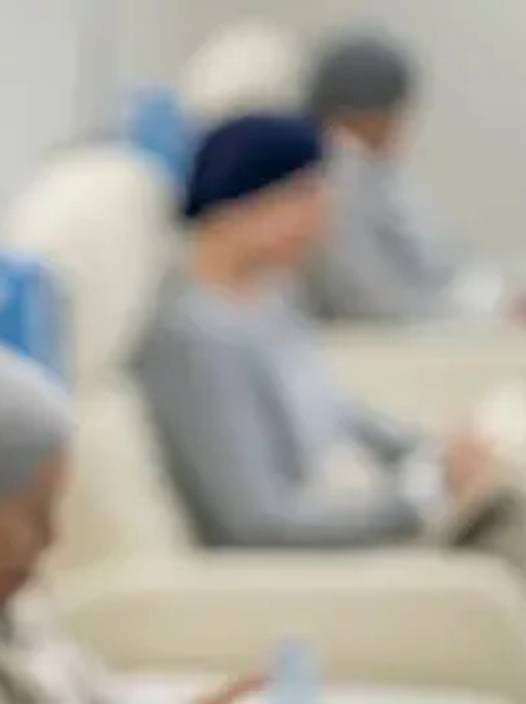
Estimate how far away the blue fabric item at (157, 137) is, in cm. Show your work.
Edge pixels: (136, 92), (182, 185)
Physical span: about 17.8 cm
Span in pixels = sqrt((182 - 136)^2 + (185 - 92)^2) = 104 px
Focal length: about 3620 px
Depth = focal length * physical span / span in pixels = 3620 * 17.8 / 104 = 619.6 cm
